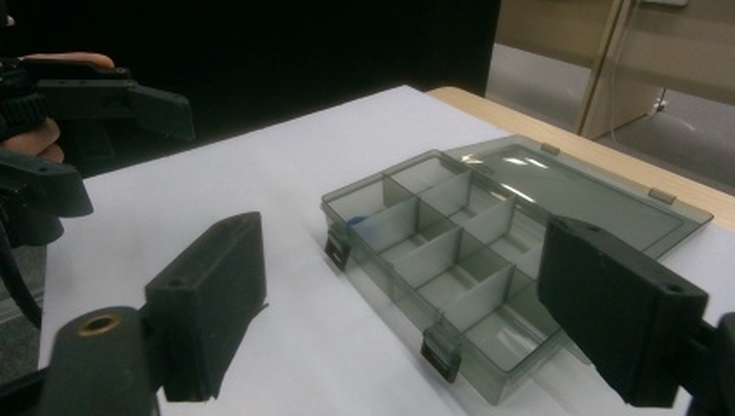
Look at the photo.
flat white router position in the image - not in this picture
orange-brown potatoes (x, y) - not visible
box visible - yes
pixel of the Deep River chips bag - not found
